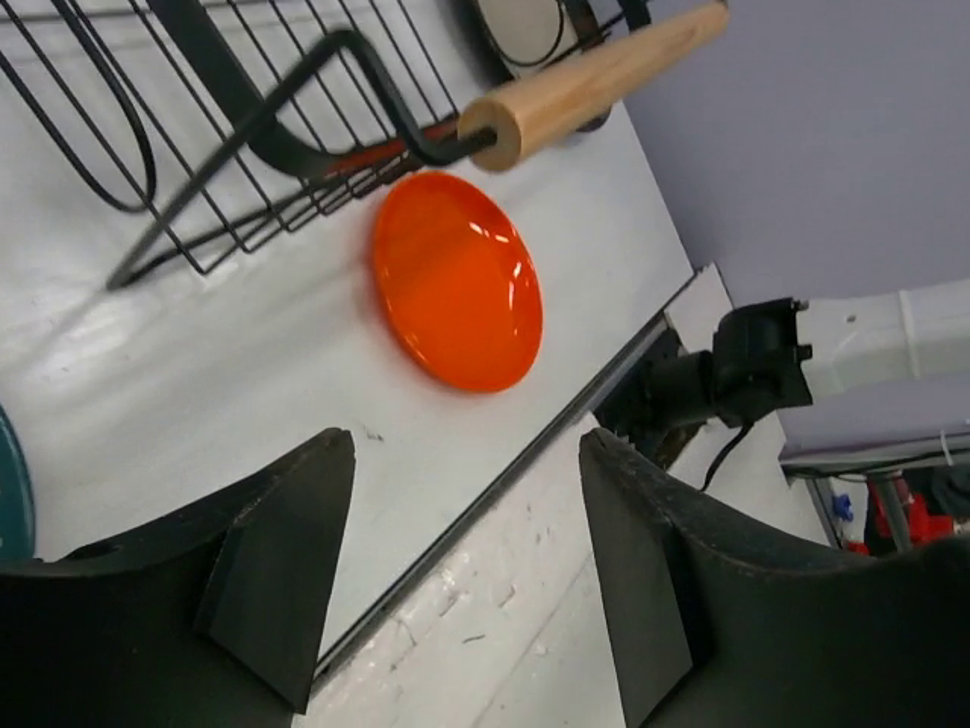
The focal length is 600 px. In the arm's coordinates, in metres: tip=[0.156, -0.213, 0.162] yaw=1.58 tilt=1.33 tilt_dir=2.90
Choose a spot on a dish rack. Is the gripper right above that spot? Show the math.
Dish rack: at (244, 173)
Going straight down, the gripper lands at: (209, 497)
Error right in the picture ≈ -0.010 m (measured in the arm's xy plane; from this camera angle, the point appears right of the landing spot)
Error up in the picture ≈ 0.161 m
Picture right, in the arm's axes = (cos(yaw), sin(yaw)) = (cos(1.58), sin(1.58)) = (-0.009, 1.000)
Picture up, in the arm's axes = (-sin(yaw), cos(yaw)) = (-1.000, -0.009)
Move = error right × picture right + error up × picture up = -0.010 × (-0.009, 1.000) + 0.161 × (-1.000, -0.009) = (-0.161, -0.011) m
New position = tip + move = (0.156, -0.213) + (-0.161, -0.011) = (-0.005, -0.224) m
Distance to move = √((-0.161)² + (-0.011)²) = 0.161 m
Lined up (within 0.02 m)? 0.161 ≥ 0.02, so no
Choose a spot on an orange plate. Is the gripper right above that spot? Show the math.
Orange plate: at (452, 264)
Going straight down, the gripper lands at: (209, 497)
Error right in the picture ≈ 0.136 m
Error up in the picture ≈ 0.168 m
Picture right, in the arm's axes = (cos(yaw), sin(yaw)) = (cos(1.58), sin(1.58)) = (-0.009, 1.000)
Picture up, in the arm's axes = (-sin(yaw), cos(yaw)) = (-1.000, -0.009)
Move = error right × picture right + error up × picture up = 0.136 × (-0.009, 1.000) + 0.168 × (-1.000, -0.009) = (-0.169, 0.134) m
New position = tip + move = (0.156, -0.213) + (-0.169, 0.134) = (-0.013, -0.079) m
Distance to move = √((-0.169)² + 0.134²) = 0.216 m
Lined up (within 0.02 m)? 0.216 ≥ 0.02, so no
